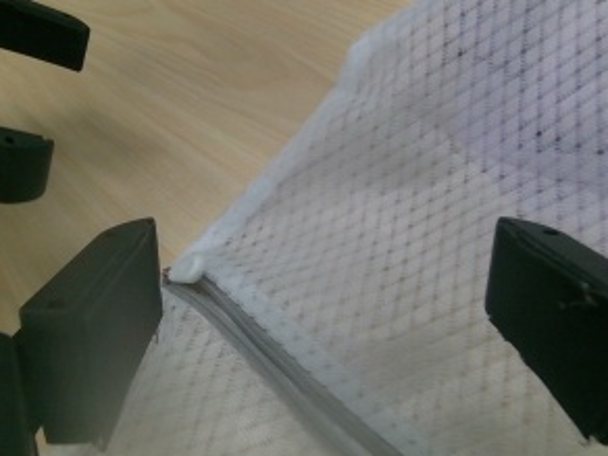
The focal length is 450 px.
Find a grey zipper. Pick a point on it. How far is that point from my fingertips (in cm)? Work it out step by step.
Where the fingertips would meet: at (318, 242), depth: about 11.2 cm
Grey zipper: at (280, 359), depth: about 16.1 cm
Ahead = object depth - fingertip depth = 16.1 - 11.2 = 4.9 cm
Right of the fingertips: about -1.0 cm
Down from the fingertips: about 4.4 cm
Distance = sqrt(ahead^2 + right^2 + down^2) = sqrt(4.9^2 + (-1.0)^2 + 4.4^2) = 6.7 cm
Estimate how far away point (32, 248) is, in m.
0.214
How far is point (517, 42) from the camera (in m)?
0.169
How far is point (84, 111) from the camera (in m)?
0.257
